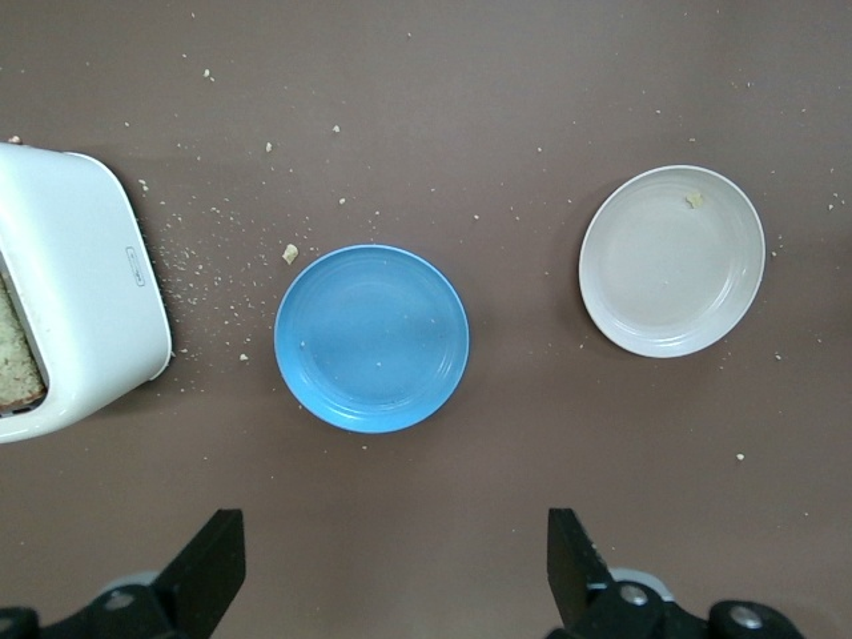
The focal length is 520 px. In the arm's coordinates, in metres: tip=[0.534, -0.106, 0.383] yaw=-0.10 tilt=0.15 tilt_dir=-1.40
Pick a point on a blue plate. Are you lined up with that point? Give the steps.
Blue plate: pixel (370, 325)
Going straight down, the gripper lands at: (404, 299)
Error right in the picture ≈ -0.037 m
Error up in the picture ≈ -0.027 m
Picture right, in the arm's axes = (cos(yaw), sin(yaw)) = (cos(-0.10), sin(-0.10)) = (0.995, -0.100)
Picture up, in the arm's axes = (-sin(yaw), cos(yaw)) = (0.100, 0.995)
Move = error right × picture right + error up × picture up = -0.037 × (0.995, -0.100) + (-0.027) × (0.100, 0.995) = (-0.040, -0.023) m
Target = tip + move = (0.534, -0.106) + (-0.040, -0.023) = (0.494, -0.129) m
Distance to move = √((-0.040)² + (-0.023)²) = 0.046 m
Lined up (within 0.02 m)? 0.046 ≥ 0.02, so no
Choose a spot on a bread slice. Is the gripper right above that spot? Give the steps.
Bread slice: pixel (21, 385)
Going straight down, the gripper lands at: (404, 299)
Error right in the picture ≈ -0.274 m
Error up in the picture ≈ -0.021 m
Picture right, in the arm's axes = (cos(yaw), sin(yaw)) = (cos(-0.10), sin(-0.10)) = (0.995, -0.100)
Picture up, in the arm's axes = (-sin(yaw), cos(yaw)) = (0.100, 0.995)
Move = error right × picture right + error up × picture up = -0.274 × (0.995, -0.100) + (-0.021) × (0.100, 0.995) = (-0.275, 0.007) m
Target = tip + move = (0.534, -0.106) + (-0.275, 0.007) = (0.259, -0.099) m
Distance to move = √((-0.275)² + 0.007²) = 0.275 m
Lined up (within 0.02 m)? 0.275 ≥ 0.02, so no
